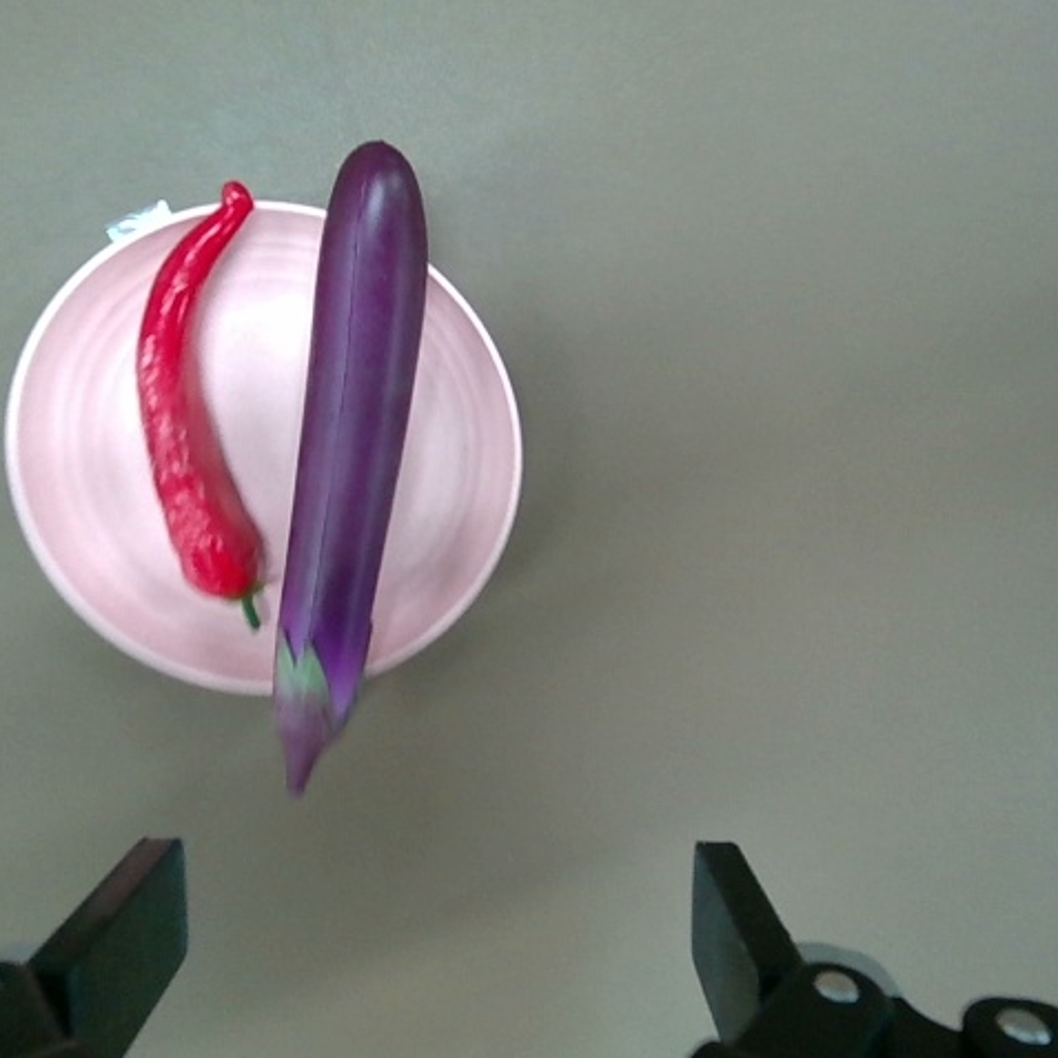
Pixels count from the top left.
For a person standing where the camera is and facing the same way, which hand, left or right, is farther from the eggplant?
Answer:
right
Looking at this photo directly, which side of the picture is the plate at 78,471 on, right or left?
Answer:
left
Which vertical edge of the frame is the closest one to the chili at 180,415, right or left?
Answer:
left
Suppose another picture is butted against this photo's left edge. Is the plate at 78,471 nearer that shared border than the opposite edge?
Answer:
yes
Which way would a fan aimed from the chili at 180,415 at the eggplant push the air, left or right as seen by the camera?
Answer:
right
